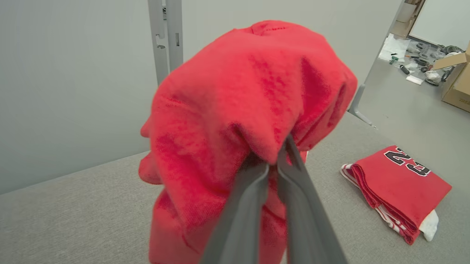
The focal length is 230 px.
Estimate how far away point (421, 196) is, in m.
0.418
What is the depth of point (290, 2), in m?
0.738
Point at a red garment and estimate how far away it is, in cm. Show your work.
Pixel: (401, 186)
Edges: (358, 161), (428, 213)
Span in pixels = sqrt((428 - 358)**2 + (213 - 161)**2) = 87 px
True span ~ 15.1 cm
Depth = focal length * true span / span in pixels = 230 * 15.1 / 87 = 39.9 cm
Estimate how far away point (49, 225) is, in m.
0.288
